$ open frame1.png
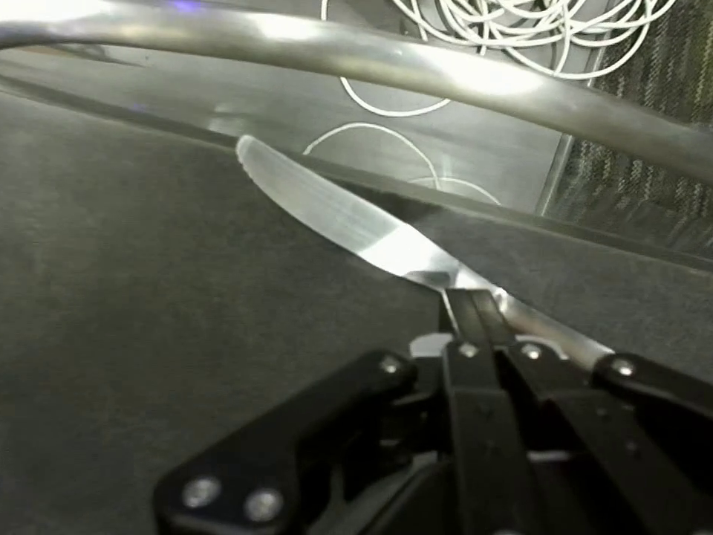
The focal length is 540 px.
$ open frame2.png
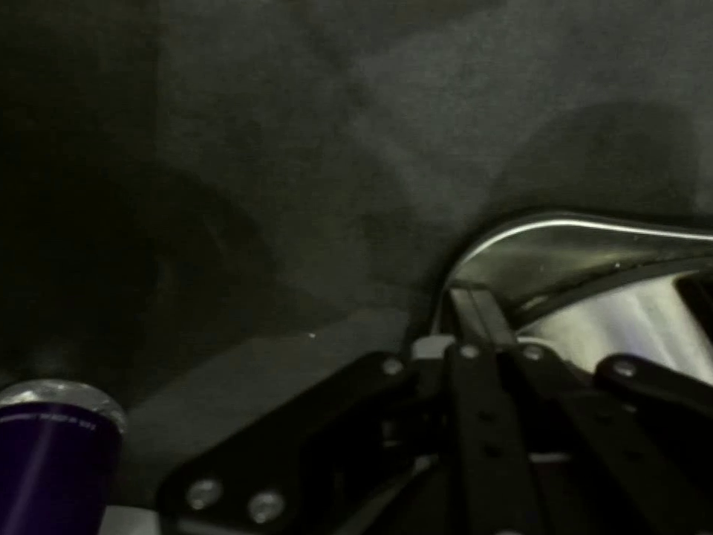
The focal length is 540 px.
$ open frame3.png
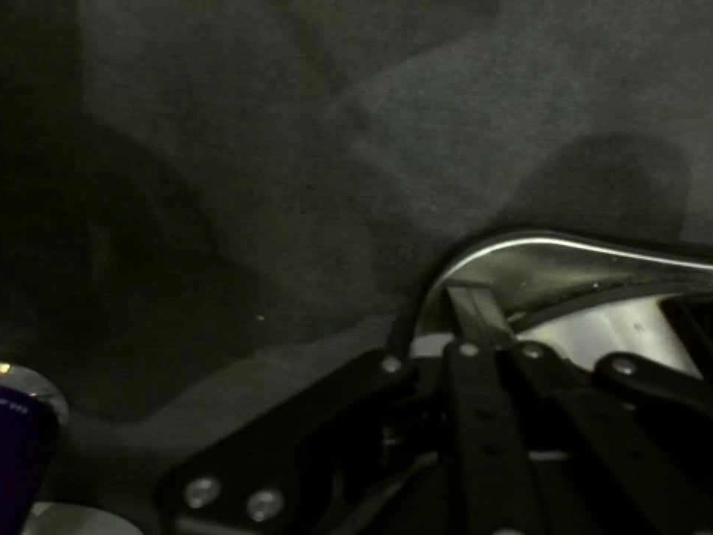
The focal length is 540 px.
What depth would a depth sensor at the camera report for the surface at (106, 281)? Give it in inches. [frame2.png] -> 6.7
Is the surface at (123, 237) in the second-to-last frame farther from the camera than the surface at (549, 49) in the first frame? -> no
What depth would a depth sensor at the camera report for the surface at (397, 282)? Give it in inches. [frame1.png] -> 7.7
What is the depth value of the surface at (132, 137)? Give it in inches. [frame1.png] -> 7.1
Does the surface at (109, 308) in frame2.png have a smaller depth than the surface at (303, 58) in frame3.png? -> no
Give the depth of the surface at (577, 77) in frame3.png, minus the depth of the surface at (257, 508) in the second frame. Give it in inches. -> 2.0
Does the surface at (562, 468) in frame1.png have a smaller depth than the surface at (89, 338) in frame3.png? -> yes
